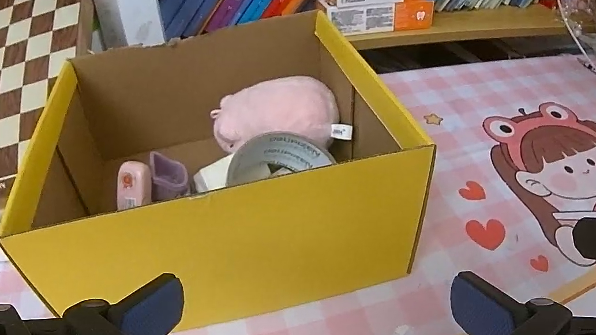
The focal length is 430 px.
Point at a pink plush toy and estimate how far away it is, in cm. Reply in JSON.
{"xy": [287, 104], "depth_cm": 34.4}
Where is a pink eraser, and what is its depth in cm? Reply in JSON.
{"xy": [132, 184], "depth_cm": 29.0}
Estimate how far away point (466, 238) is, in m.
0.325
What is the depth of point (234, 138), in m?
0.354
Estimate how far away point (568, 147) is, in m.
0.409
